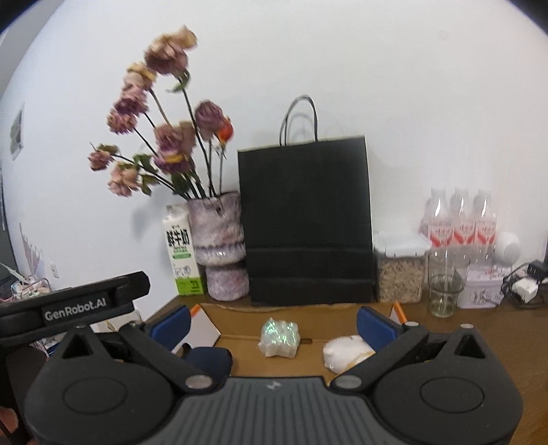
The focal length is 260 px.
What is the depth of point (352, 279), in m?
0.473
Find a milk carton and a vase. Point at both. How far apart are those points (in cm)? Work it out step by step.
Milk carton: at (181, 249), depth: about 59.9 cm
Vase: at (221, 246), depth: about 53.4 cm
Gap in the image plane: about 11.6 cm
Depth gap = 59.9 - 53.4 = 6.5 cm
Total distance = sqrt(gap in the image plane^2 + depth gap^2) = sqrt(11.6^2 + 6.5^2) = 13.3 cm
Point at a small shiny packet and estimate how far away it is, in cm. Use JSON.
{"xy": [279, 337], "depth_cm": 35.4}
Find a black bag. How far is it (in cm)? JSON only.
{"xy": [304, 219], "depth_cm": 47.3}
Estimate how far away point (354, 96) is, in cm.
46.2
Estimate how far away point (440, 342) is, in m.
0.073
